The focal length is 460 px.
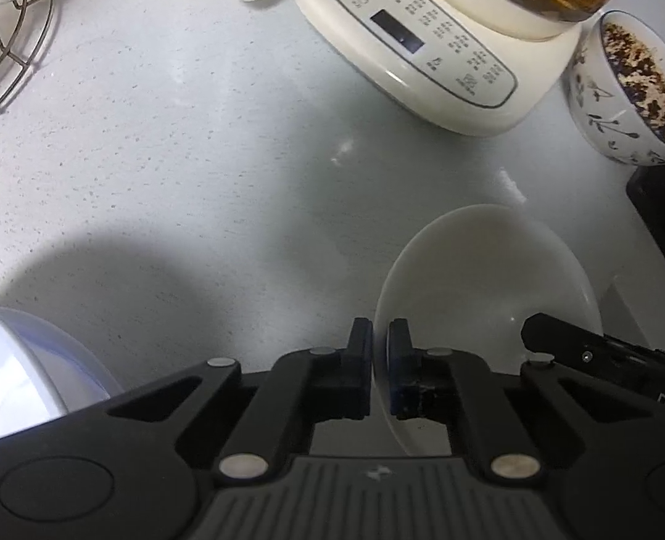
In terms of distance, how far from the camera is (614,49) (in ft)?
0.928

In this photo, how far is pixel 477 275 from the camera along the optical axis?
18.5cm

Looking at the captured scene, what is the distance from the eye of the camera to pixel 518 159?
10.53 inches

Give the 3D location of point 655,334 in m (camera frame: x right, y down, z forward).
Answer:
(0.234, 0.054, 0.277)

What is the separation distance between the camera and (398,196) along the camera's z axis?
238mm

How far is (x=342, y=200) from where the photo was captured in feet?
0.748

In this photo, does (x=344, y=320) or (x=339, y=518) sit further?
(x=344, y=320)

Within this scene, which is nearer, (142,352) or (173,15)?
(142,352)

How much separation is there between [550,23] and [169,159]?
23.2 cm

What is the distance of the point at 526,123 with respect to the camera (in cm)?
27.6

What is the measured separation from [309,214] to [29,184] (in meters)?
0.141

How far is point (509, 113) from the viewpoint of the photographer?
22.9 centimetres

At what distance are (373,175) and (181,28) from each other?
5.38 inches

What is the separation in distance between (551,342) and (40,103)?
0.875 feet

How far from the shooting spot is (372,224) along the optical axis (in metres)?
0.230

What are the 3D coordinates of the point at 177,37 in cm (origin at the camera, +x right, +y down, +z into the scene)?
(-8.8, -12.4, 22.0)

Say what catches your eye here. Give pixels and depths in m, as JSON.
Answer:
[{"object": "bowl", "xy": [481, 261], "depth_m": 0.182}]

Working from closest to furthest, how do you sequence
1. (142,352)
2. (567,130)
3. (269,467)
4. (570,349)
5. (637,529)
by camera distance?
(637,529)
(269,467)
(570,349)
(142,352)
(567,130)
